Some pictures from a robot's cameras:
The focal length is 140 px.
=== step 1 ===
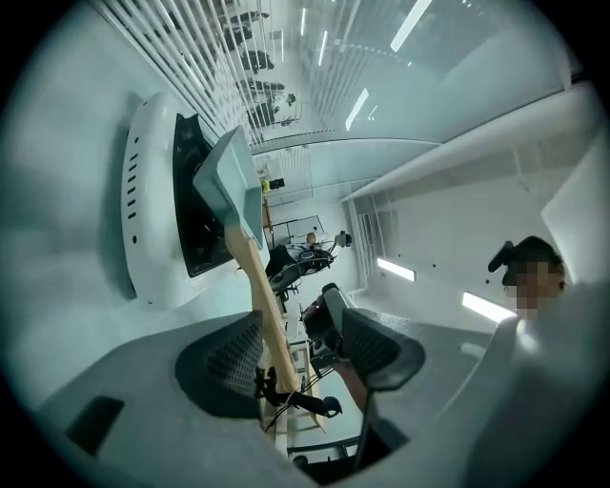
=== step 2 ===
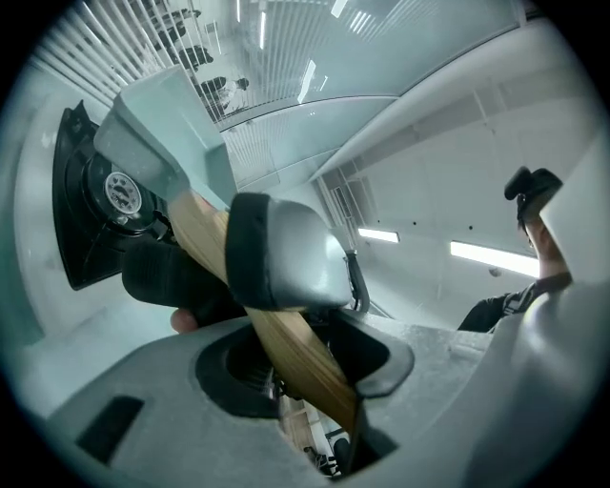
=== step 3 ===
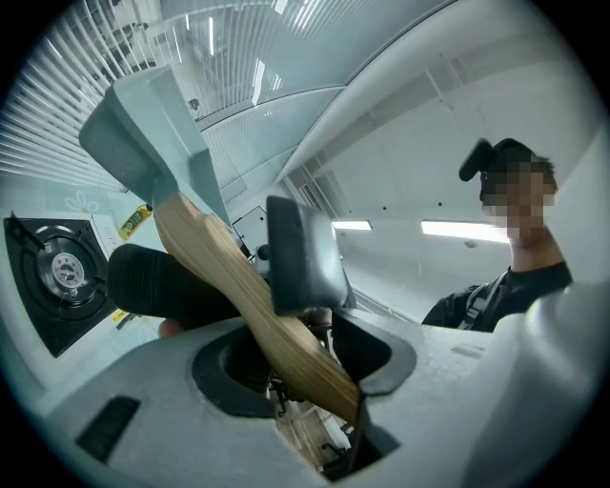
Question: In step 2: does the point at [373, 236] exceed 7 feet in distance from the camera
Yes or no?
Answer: Yes.

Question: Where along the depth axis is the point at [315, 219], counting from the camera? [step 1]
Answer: 12.5 feet.

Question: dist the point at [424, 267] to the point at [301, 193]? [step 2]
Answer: 11.2 feet.

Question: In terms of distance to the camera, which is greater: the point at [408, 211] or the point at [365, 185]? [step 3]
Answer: The point at [365, 185].

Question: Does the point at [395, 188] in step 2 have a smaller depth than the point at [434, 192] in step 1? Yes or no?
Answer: No.

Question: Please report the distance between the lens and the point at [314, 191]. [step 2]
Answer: 12.7 feet.

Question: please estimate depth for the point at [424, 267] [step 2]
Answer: 8.1 feet.

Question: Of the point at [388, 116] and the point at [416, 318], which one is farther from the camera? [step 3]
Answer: The point at [416, 318].

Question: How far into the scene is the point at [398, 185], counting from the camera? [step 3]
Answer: 6.6 feet.

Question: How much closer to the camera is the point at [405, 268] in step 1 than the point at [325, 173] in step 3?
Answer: 3.1 feet.

